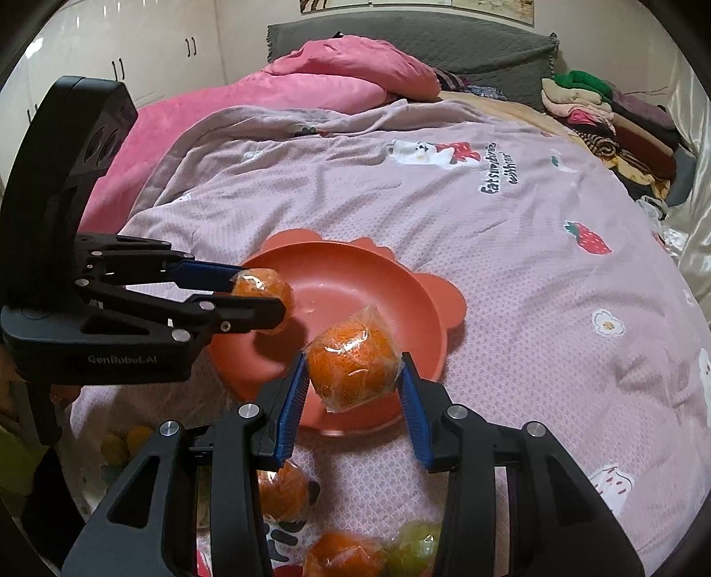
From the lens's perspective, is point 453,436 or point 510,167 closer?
point 453,436

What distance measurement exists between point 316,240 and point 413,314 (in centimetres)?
9.5

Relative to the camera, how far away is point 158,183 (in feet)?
0.994

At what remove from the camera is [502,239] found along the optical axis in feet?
0.737

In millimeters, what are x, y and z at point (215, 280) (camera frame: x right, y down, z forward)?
(-85, -7, 155)

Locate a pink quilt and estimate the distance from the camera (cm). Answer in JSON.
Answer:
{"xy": [310, 84], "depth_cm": 46.3}

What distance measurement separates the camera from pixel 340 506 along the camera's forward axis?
0.355 ft

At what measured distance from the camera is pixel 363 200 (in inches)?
10.44

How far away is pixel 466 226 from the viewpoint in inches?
9.40

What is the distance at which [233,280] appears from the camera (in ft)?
0.521

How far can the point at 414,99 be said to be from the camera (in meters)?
0.787

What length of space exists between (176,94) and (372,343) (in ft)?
9.063

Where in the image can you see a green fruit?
(413, 543)

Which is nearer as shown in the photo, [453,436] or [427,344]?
[453,436]

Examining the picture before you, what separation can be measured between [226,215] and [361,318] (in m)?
0.216

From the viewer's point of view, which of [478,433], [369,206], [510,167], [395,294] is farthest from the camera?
[510,167]

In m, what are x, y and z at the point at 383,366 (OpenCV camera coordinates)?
(0.012, 0.028, 0.099)

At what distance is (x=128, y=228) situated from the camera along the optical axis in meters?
0.266

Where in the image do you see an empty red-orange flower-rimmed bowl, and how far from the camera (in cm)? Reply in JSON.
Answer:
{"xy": [426, 310], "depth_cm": 16.6}

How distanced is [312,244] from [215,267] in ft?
0.260
